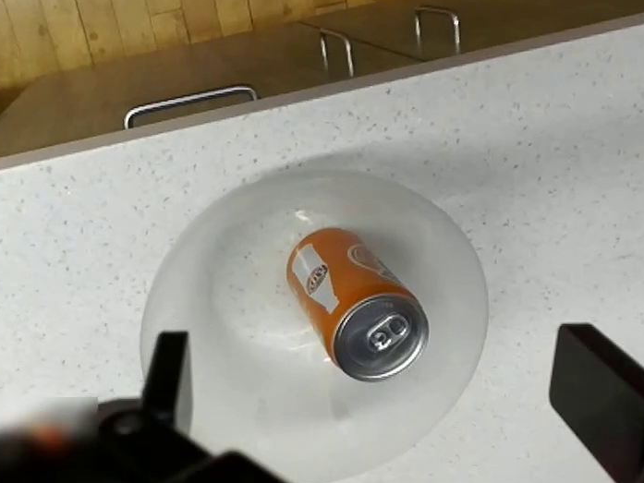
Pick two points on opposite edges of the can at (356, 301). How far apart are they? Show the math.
Actual span ~ 5.2 cm
Edges: (313, 326), (396, 279)
Span in pixels = sqrt((396 - 313)**2 + (326 - 279)**2) = 95 px
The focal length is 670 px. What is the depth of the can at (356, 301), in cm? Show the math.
Depth = focal length * actual span / span in pixels = 670 * 5.2 / 95 = 36.7 cm
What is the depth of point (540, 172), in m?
0.451
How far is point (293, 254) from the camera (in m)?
0.437
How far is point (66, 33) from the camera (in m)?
1.167
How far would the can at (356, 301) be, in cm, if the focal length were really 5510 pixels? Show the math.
Depth = focal length * actual span / span in pixels = 5510 * 5.2 / 95 = 301.6 cm
